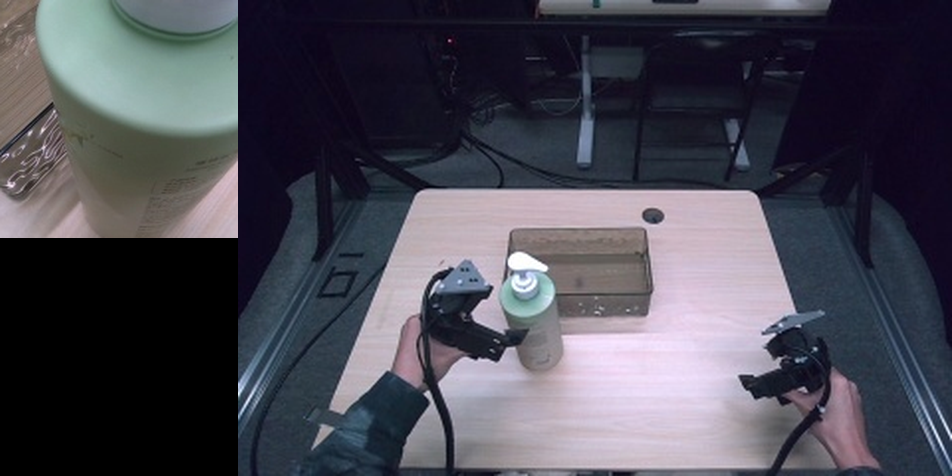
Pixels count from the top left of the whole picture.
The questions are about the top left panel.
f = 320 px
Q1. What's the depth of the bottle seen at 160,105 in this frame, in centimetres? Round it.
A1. 8 cm

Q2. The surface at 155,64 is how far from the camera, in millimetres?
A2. 80 mm

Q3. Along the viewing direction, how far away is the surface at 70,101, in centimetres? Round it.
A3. 8 cm

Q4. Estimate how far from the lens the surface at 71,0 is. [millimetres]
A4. 91 mm

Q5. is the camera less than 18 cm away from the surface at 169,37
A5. yes

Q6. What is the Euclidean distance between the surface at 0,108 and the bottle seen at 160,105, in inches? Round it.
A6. 9 in

